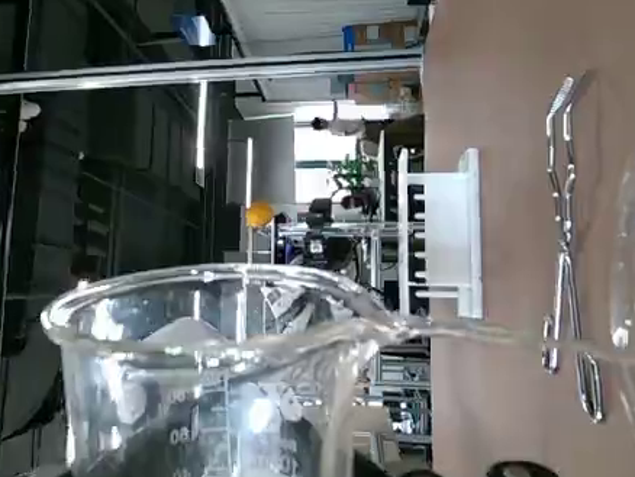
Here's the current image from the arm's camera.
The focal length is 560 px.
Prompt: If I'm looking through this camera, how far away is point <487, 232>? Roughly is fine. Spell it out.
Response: Twenty-seven inches.

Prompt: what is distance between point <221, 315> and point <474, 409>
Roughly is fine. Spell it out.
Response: Twenty-eight inches.

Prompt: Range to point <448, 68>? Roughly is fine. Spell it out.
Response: Thirty-seven inches.

